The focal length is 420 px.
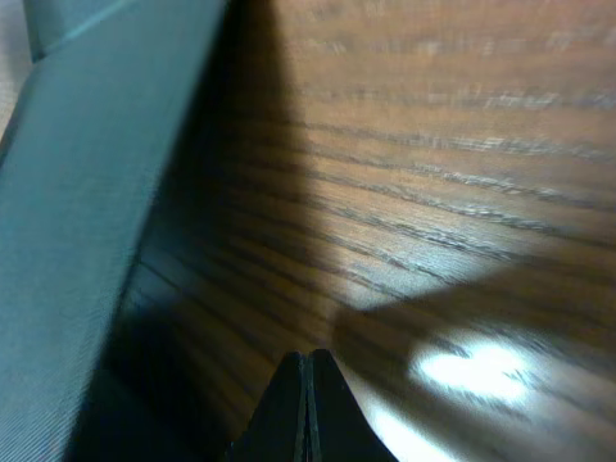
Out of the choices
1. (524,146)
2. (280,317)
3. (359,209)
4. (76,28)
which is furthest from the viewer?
(76,28)

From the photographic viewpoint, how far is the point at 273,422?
0.203ft

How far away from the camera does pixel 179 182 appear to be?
13.6 cm

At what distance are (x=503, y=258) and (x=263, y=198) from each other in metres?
0.06

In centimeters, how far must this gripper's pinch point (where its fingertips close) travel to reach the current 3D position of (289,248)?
3.1

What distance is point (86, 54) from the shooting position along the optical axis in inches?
6.33

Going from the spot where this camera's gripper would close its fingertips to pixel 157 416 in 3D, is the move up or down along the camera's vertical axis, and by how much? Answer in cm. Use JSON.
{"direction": "down", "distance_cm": 4.5}

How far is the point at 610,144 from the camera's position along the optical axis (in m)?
0.05

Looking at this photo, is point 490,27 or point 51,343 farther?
point 51,343

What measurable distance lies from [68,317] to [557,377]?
10.2cm

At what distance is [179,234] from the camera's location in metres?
0.14

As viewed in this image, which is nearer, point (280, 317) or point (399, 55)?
point (399, 55)

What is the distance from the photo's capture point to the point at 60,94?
6.73 inches

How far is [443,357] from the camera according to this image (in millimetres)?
77

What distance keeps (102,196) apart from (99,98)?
46 mm

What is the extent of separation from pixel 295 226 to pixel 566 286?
0.06 metres

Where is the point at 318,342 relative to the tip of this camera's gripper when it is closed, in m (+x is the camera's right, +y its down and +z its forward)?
(0.004, -0.008, 0.006)

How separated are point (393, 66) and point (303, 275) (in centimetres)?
5.1

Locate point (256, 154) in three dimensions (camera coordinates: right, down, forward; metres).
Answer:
(-0.013, -0.019, 0.106)

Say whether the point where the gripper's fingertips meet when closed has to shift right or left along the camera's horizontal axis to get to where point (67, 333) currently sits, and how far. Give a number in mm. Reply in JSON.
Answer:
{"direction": "left", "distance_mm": 55}

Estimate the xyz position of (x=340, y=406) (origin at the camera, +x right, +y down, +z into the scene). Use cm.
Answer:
(0.5, 2.8, 6.6)

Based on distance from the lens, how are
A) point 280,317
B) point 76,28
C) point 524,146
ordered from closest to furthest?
point 524,146, point 280,317, point 76,28

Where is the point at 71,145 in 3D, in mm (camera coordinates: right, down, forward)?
(-82, -29, 142)

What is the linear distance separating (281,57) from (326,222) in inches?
1.52

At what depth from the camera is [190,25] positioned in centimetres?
10.6

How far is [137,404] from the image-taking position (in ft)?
0.60
